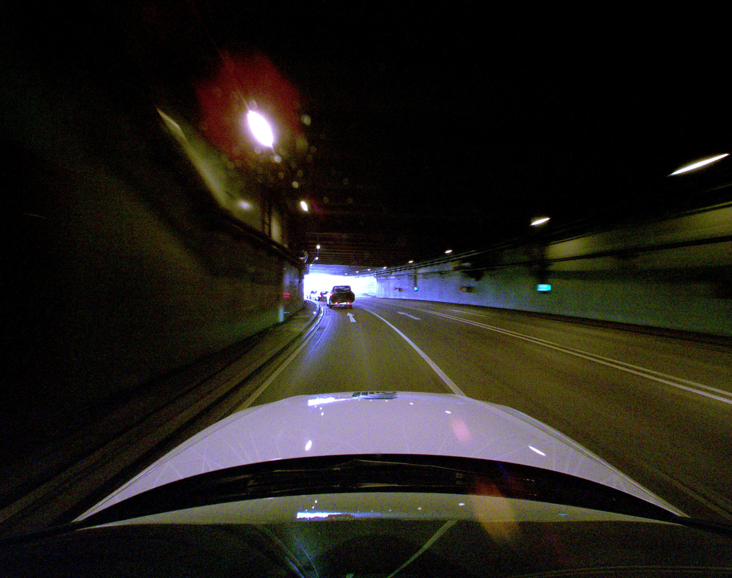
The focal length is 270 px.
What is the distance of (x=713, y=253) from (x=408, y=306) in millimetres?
15702

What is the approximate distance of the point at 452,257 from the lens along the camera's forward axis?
25526mm

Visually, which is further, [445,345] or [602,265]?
[602,265]

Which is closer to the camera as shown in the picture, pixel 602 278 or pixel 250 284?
pixel 250 284

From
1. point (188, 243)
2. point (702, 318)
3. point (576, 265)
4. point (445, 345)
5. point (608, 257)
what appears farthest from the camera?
point (576, 265)

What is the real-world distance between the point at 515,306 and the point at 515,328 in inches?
323

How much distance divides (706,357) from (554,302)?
866cm

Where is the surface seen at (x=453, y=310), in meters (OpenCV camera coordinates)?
(5.21, 1.45, 17.26)

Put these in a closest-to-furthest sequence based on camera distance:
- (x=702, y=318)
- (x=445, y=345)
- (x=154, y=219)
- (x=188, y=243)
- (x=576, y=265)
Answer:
(x=154, y=219), (x=188, y=243), (x=445, y=345), (x=702, y=318), (x=576, y=265)

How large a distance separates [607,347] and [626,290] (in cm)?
546

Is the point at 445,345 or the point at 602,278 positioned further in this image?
the point at 602,278

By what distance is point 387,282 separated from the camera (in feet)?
140

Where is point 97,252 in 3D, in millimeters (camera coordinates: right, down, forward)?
(-3481, -440, 3477)

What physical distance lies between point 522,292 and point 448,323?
761 centimetres

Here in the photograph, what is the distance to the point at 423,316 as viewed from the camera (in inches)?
572

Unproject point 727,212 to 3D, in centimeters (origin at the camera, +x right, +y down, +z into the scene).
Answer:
(961, -198, 739)

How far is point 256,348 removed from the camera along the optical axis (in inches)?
277

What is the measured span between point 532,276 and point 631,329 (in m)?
7.02

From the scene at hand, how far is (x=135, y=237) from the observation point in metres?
4.07

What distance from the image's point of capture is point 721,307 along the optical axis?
24.6 feet

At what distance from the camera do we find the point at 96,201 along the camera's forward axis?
346cm

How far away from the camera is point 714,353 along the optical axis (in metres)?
5.70

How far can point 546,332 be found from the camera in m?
8.82
